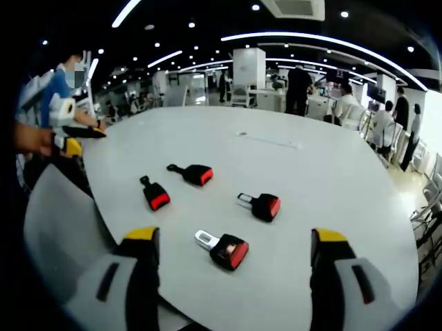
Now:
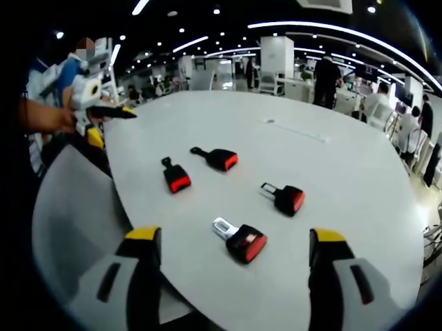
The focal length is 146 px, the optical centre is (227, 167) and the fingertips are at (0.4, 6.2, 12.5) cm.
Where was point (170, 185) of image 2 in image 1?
[150, 203]
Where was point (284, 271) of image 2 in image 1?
[269, 274]
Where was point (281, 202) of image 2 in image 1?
[258, 209]
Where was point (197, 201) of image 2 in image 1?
[178, 217]
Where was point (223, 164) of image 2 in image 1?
[199, 179]
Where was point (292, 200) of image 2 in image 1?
[268, 206]
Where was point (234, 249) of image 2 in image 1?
[219, 258]
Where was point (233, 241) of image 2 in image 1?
[216, 251]
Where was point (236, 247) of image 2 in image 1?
[220, 256]
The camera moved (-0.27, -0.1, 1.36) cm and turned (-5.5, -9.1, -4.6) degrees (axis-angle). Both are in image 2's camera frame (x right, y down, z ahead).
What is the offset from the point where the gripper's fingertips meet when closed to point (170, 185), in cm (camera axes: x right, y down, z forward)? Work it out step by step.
Same point in image 1: (150, 203)
Lens distortion: too large to triangulate
Depth ~ 28.8 cm
Right of the camera ~ -12.1 cm
Down from the camera ~ 3.7 cm
Offset = (right, down, depth) - fingertips = (-12.1, 3.7, 28.8) - (0.4, 6.2, 12.5) = (-12.5, -2.5, 16.3) cm
Between the fingers? no
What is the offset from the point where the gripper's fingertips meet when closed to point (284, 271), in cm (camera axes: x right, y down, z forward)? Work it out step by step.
Same point in image 1: (269, 274)
Lens distortion: too large to triangulate
Depth ~ 16.4 cm
Right of the camera ~ 8.3 cm
Down from the camera ~ 15.4 cm
Offset = (right, down, depth) - fingertips = (8.3, 15.4, 16.4) - (0.4, 6.2, 12.5) = (7.9, 9.2, 3.9) cm
Between the fingers? no
